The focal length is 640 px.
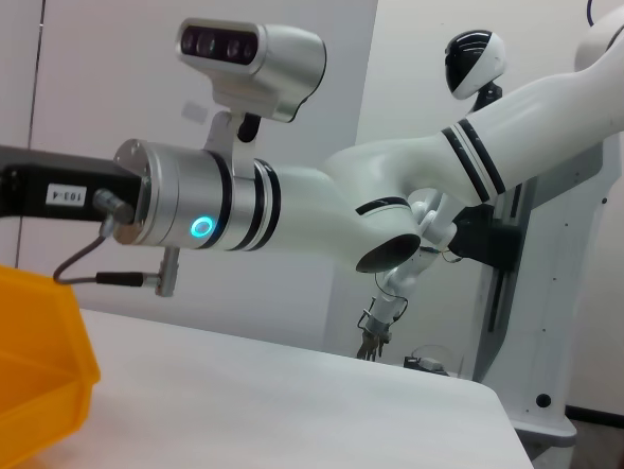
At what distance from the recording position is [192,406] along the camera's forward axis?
0.573 metres

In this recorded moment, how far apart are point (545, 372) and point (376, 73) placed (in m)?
1.287

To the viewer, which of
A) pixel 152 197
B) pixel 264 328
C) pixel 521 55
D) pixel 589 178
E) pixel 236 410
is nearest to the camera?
pixel 152 197

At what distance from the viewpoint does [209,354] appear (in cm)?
70.8

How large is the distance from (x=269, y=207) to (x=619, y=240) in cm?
255.8

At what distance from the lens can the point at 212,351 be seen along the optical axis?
0.721m

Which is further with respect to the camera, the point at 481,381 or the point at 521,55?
the point at 521,55

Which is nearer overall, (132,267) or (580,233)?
(132,267)

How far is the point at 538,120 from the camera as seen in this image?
585mm

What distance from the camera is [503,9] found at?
2.489 m

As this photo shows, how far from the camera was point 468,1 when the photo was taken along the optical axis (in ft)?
8.184

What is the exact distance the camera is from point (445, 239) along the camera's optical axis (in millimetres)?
1884

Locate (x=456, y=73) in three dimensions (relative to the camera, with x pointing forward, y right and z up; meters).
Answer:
(2.001, 0.445, 0.497)

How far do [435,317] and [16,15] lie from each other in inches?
87.55

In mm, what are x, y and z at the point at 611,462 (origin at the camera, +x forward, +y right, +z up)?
(2482, 1137, -863)

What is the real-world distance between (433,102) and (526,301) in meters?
0.955

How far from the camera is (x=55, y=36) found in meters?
0.789

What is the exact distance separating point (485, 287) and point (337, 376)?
1.431 m

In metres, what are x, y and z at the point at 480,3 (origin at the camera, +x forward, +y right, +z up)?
(2.493, 0.646, 0.886)

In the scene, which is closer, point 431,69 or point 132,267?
point 132,267

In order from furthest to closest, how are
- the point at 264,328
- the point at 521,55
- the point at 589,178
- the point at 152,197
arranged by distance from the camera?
the point at 521,55, the point at 589,178, the point at 264,328, the point at 152,197

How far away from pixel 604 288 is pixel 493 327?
0.980 meters

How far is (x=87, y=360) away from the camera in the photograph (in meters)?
0.447
